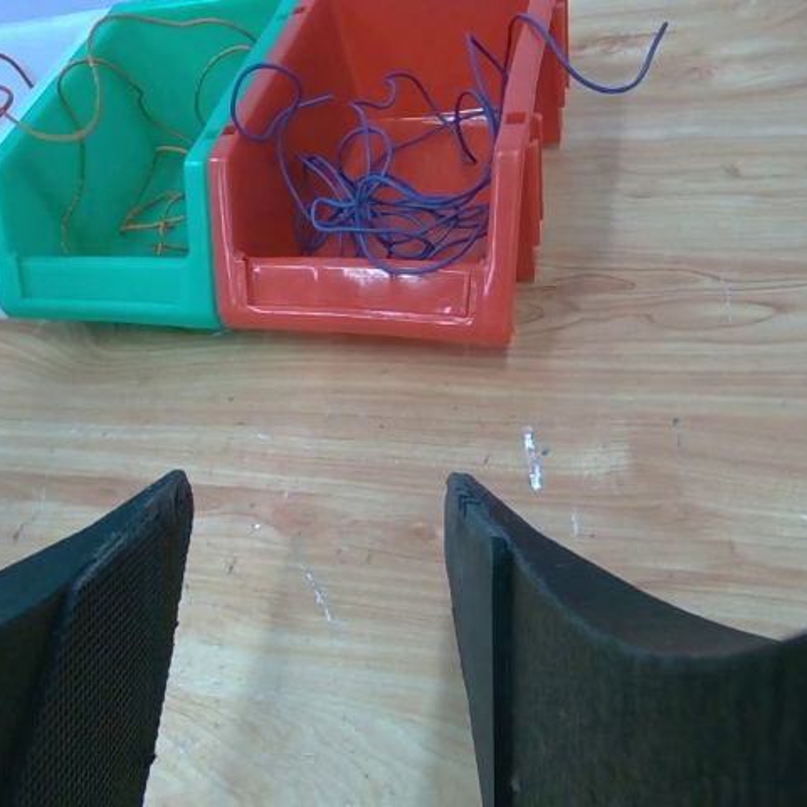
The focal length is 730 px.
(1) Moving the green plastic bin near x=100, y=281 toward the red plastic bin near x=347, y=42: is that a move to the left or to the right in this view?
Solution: Right
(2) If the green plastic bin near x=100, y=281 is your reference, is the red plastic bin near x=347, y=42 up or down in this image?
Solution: Up
